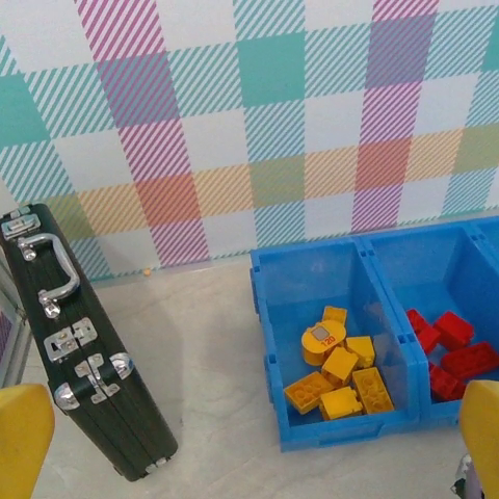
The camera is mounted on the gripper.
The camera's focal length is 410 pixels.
So is the orange-yellow brick @ column 305, row 392 left of the fingers, or right of them?
right
If the gripper were to line up with the black latched case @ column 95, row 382, would it shift left or right?
left
Measured only along the gripper's pointing direction, how far away from the fingertips is the orange-yellow brick @ column 305, row 392? A rough figure will do. Spell it out.
twelve inches
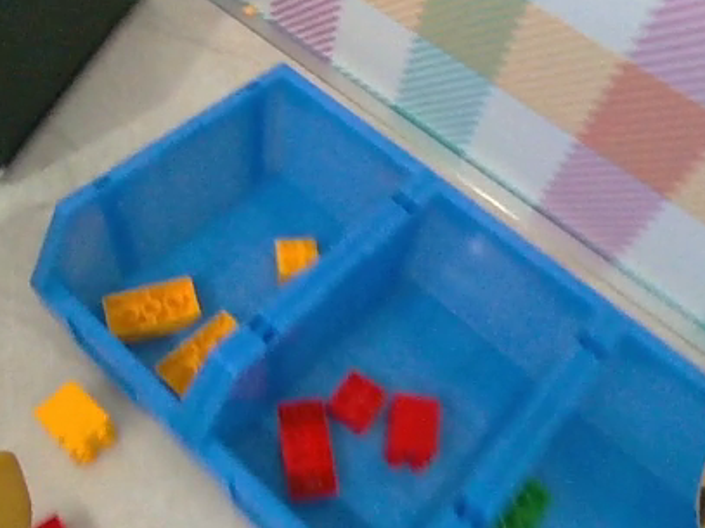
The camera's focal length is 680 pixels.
So is the yellow lego @ column 70, row 416 left of the fingers, or right of them?
left
If the gripper were to line up with the orange-yellow brick @ column 181, row 366, would it shift left or right?
left
Measured only along the gripper's pointing direction, how far away from the fingertips is the yellow lego @ column 70, row 416? A rough figure will do. Spell it out.
ten inches
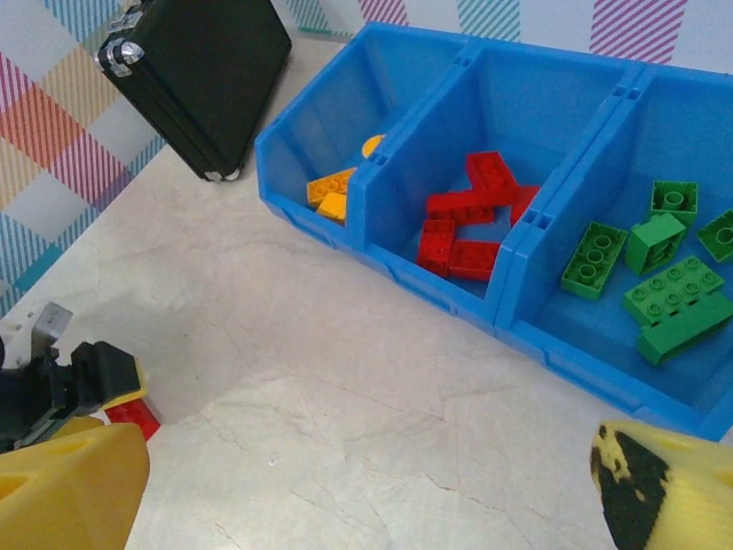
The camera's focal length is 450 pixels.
So is the small green brick @ column 591, row 264 left of the fingers, or right of them?
right
If the gripper were to line up with the red studded plastic brick @ column 472, row 257, would it shift left or right?
right
Measured only along the gripper's pointing direction, how far away from the fingertips is the red studded plastic brick @ column 472, row 257? A rough figure will do. Spell it out.
thirteen inches
